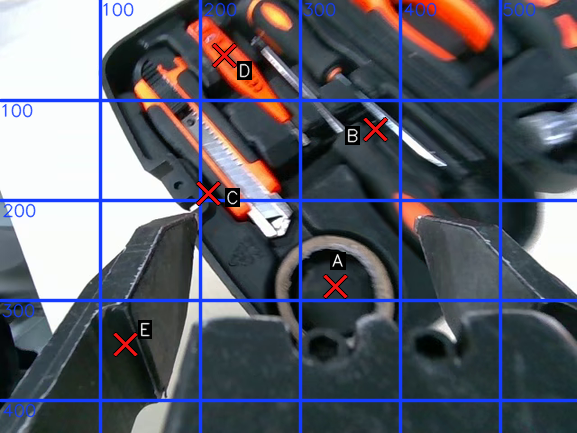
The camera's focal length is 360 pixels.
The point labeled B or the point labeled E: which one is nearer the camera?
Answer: point labeled E
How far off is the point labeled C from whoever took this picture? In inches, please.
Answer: 7.4
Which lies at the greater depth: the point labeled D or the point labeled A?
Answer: point labeled D
